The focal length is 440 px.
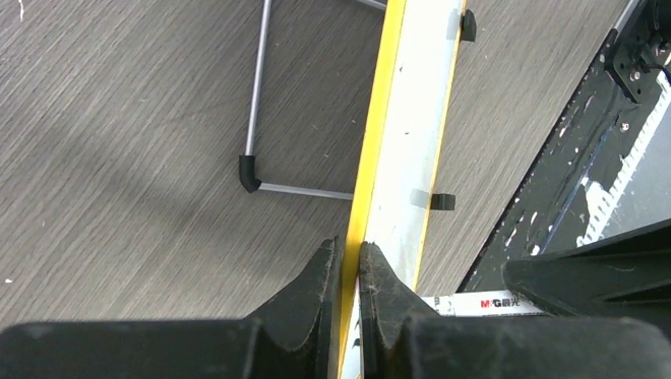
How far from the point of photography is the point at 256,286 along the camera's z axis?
0.316 m

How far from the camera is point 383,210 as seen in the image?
16.6 cm

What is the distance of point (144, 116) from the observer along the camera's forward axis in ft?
0.916

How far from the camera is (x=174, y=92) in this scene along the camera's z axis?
28.5 centimetres

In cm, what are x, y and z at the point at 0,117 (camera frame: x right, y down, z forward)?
(-18.5, -4.0, 25.0)

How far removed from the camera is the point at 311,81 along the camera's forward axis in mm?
322

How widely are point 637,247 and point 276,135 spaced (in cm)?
22.8

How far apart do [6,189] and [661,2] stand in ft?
1.978

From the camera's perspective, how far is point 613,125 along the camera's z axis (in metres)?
0.461

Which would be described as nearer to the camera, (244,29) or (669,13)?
(244,29)

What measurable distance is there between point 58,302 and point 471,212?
318mm

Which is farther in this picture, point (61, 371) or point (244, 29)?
point (244, 29)

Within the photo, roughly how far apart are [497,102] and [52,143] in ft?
1.128

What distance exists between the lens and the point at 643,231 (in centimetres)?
15.7

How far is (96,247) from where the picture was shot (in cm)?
27.3

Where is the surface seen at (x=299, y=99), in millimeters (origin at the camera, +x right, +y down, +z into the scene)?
(-25, -65, 319)

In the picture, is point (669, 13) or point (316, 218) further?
point (669, 13)
